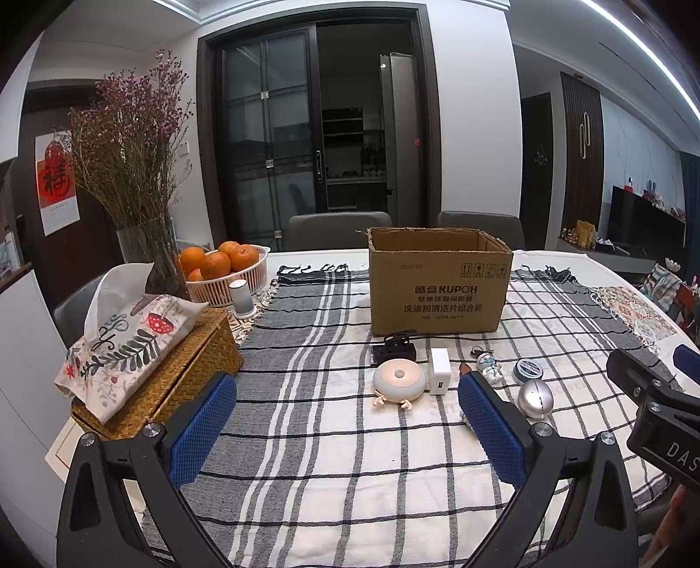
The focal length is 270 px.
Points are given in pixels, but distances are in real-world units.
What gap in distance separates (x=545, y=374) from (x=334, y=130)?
3.782 metres

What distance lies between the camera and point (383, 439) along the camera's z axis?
0.919 feet

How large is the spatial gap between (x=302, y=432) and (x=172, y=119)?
0.580 metres

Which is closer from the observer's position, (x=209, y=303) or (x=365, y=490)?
(x=365, y=490)

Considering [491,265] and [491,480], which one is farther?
[491,265]

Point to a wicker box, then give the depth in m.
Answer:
[174,385], 0.247 m

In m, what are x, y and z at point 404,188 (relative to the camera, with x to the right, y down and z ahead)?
(0.404, -0.759, 1.743)

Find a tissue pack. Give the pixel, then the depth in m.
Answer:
(124,345), 0.225 m

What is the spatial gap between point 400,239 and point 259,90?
167.1 centimetres

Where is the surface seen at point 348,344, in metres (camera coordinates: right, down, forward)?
(0.002, 0.079, 0.444)

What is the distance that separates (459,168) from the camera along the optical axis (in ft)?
4.712

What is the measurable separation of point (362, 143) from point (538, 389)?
3810mm

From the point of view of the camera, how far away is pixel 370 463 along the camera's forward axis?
0.826ft

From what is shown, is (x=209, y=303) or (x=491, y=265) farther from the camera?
(x=209, y=303)

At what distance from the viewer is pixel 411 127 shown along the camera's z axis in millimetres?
1533

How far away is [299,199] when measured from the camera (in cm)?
171.9

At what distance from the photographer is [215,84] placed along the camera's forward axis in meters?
1.282

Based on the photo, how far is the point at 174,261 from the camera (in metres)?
0.450

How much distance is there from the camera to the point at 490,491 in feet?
0.644
